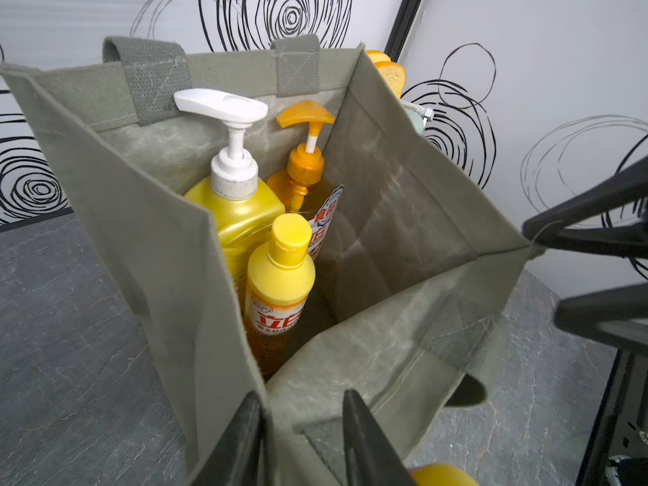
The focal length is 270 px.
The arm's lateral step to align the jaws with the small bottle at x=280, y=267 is 1.4 centimeters to the left.
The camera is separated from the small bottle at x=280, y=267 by 19.4 centimeters.
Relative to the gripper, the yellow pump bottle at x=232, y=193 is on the left.
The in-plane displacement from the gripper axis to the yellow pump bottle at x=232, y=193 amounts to 5.1 centimeters to the left and 2.9 centimeters up.
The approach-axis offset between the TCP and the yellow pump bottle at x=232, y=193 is 13.5 centimeters.
